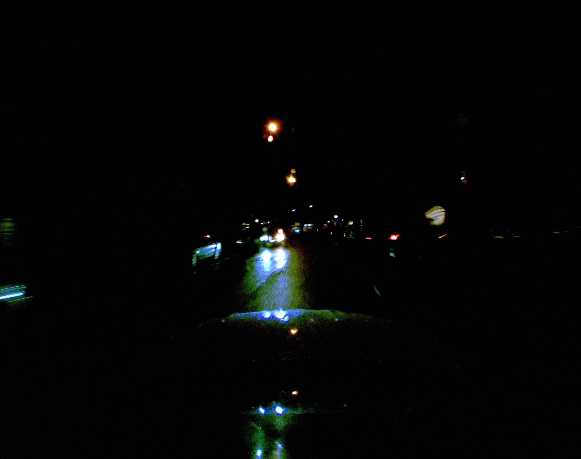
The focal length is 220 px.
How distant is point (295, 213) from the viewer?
1851 inches

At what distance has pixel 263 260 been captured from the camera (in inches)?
410

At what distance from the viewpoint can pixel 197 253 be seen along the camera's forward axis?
1032 cm

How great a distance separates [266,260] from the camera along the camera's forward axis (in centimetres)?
1045

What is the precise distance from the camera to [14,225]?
776 cm

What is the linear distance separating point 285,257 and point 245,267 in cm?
305

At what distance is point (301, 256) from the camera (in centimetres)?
1095

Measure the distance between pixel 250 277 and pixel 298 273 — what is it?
1.59 metres

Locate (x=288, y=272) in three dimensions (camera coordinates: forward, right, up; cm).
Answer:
(747, -20, -150)

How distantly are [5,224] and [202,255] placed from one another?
6.48 meters

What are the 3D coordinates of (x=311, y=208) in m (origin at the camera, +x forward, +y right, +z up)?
(48.55, 3.78, 4.30)

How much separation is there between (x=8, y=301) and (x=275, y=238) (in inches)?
686

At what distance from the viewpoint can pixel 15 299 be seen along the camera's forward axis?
3.56 meters

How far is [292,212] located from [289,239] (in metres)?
5.85

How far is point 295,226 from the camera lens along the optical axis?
46.9 metres

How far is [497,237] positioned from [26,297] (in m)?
24.8

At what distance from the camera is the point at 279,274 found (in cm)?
737

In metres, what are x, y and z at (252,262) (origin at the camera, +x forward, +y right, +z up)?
(9.91, -1.91, -1.56)
